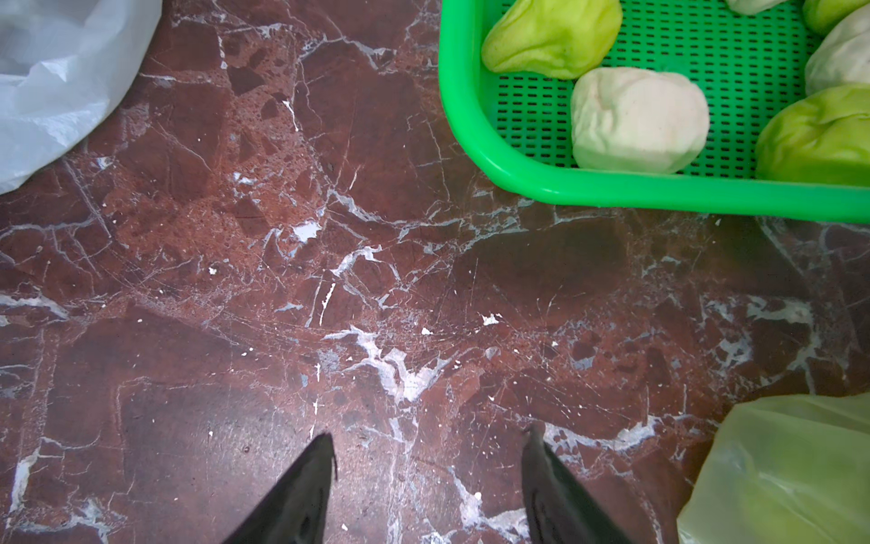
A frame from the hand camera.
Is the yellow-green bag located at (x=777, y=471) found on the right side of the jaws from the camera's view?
Yes.
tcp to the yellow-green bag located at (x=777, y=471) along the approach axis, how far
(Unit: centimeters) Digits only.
6
